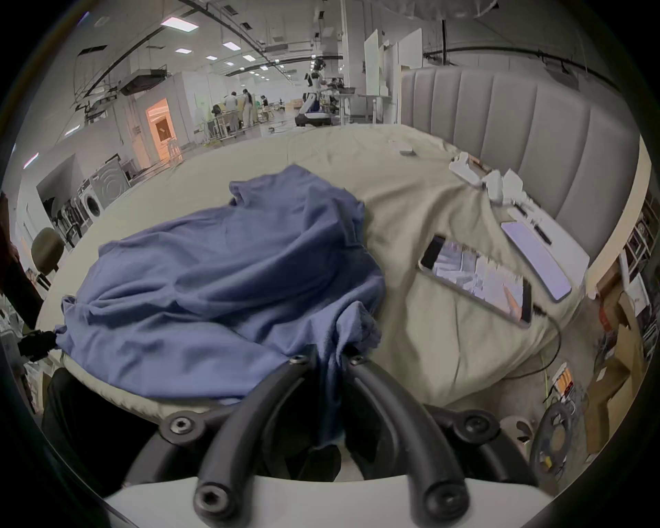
Tell me the distance from the viewpoint to the point at (460, 220). Give it in mm. No need to be exact. Just the number.
253
Tell me the distance from the viewpoint to the point at (393, 120). Give it in mm. No need to be exact. Just the number.
2764
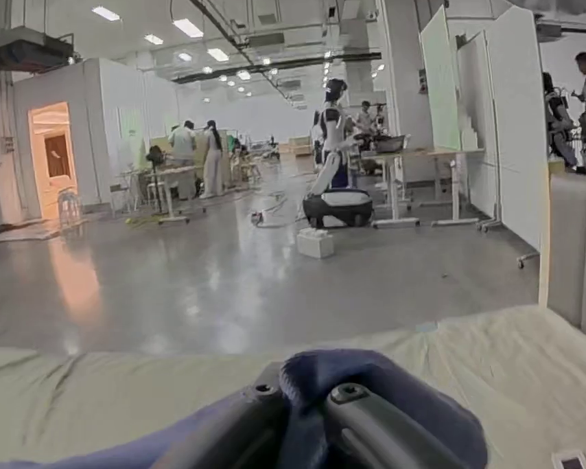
Tell me the distance from the viewpoint to the point at (548, 435). Give it in mm. No need to be exact. Just the number.
486
Tell me the distance from the viewpoint to the point at (557, 359). Give it in mm. No need to be exact. Just the number.
660
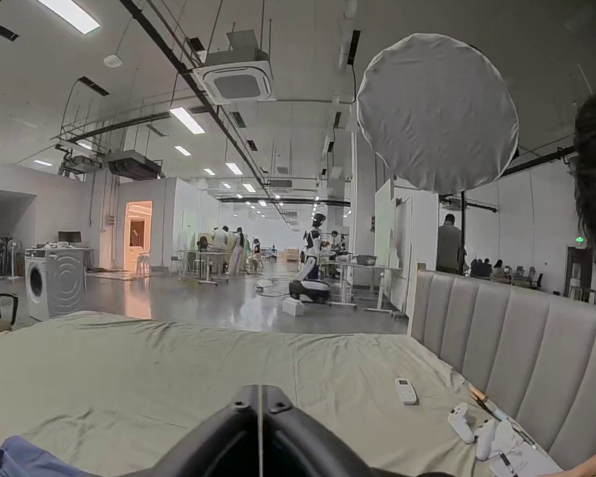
Tell me the distance from the viewpoint to the point at (349, 176). Give it in mm. No need to be exact. Just the number.
7784
Tell me the distance from the viewpoint to the point at (473, 327). Give it in mm. No need to be exact. Just the number.
717
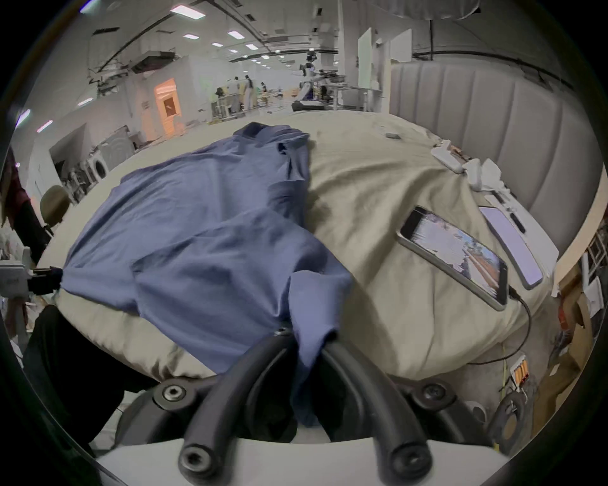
Tell me the distance from the viewpoint to the point at (454, 173). Give it in mm. No need to be exact. Just the number.
291
Tell me the distance from the viewpoint to the point at (434, 309). Give it in mm. No need to be exact. Just the number.
117
